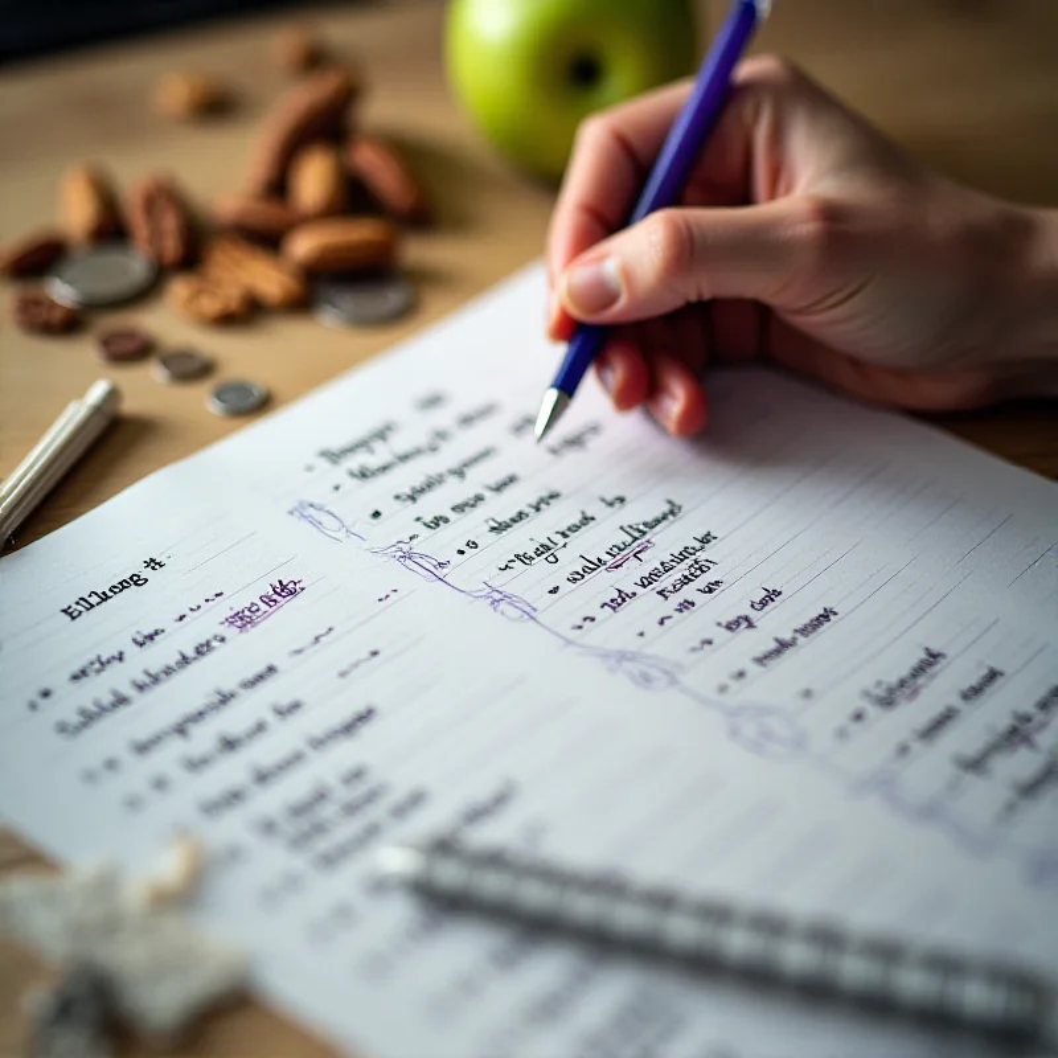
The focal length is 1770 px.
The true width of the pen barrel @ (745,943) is 1.0cm.
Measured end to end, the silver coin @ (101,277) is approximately 2.8cm.
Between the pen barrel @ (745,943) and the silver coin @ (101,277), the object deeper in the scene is the silver coin.
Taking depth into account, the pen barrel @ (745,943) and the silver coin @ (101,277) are 24.2cm apart.
